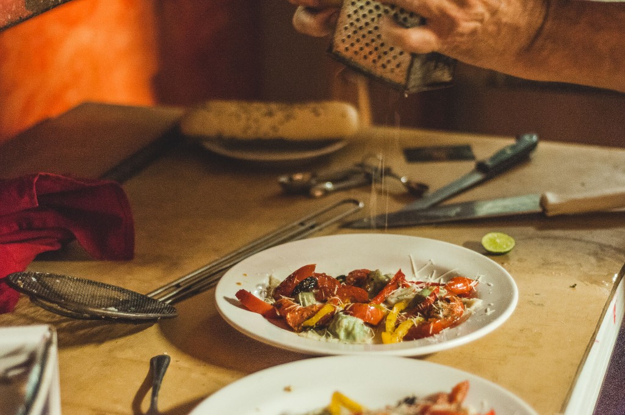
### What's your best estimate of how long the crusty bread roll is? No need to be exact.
9 in

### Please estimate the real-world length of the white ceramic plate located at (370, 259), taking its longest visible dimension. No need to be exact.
11 in

